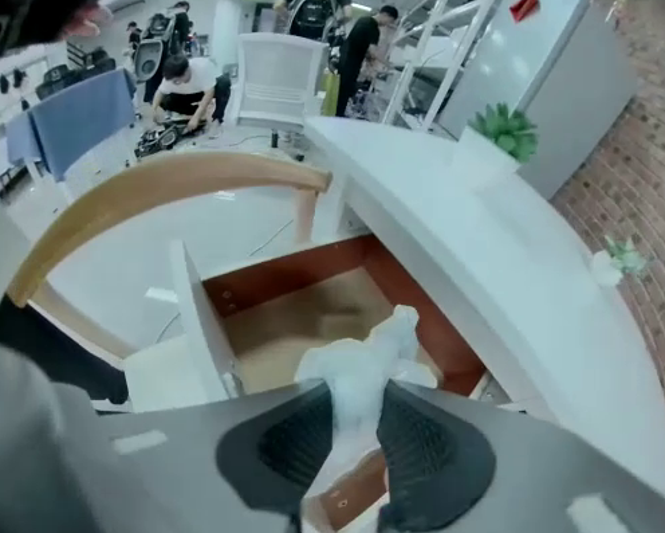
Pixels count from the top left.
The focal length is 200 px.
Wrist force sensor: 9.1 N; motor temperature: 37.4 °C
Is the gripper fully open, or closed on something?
closed on something white
What's the camera depth reading for the spot at 255,376? [inches] No need to be exact.
10 inches
what depth is the spot at 204,309 at
[inches] No need to be exact.
7 inches
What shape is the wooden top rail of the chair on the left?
curved, like an arc
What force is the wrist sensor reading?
9.1 N
What's the camera's distance to the open drawer at pixel 280,274? [inches] No need to be exact.
11 inches
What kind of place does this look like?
an indoor workshop or lab
